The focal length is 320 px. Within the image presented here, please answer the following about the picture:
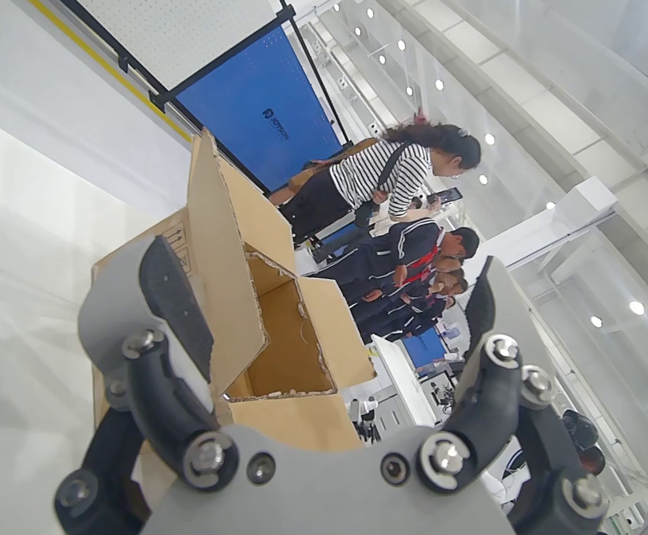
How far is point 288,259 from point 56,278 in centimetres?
36.3

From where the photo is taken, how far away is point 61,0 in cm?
158.4

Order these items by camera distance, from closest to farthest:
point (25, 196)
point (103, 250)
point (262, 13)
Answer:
point (25, 196)
point (103, 250)
point (262, 13)

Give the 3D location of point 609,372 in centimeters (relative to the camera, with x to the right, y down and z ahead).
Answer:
(454.1, 170.2, 488.2)

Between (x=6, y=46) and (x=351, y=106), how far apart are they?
18.538 ft

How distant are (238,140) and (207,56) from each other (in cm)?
82.0

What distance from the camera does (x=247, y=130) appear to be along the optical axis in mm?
2849

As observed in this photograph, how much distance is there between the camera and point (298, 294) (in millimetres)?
604

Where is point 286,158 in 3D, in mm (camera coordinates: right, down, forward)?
(-397, -1167, 3347)

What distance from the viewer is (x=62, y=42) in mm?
1557

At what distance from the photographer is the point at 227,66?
89.05 inches

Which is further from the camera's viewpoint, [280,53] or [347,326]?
[280,53]

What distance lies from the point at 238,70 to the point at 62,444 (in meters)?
2.67

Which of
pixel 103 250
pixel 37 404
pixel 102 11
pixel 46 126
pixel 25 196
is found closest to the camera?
pixel 37 404

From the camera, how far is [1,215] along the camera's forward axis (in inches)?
13.24

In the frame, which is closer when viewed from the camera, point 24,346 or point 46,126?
point 24,346

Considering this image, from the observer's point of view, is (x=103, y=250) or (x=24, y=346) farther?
(x=103, y=250)

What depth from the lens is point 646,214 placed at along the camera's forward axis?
3282 mm

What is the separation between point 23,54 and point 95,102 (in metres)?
0.38

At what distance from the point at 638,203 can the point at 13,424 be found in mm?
4979

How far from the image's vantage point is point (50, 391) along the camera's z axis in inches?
12.23

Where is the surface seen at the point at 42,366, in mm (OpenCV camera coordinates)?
(-283, 100, 314)

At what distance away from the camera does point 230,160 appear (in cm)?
305.9
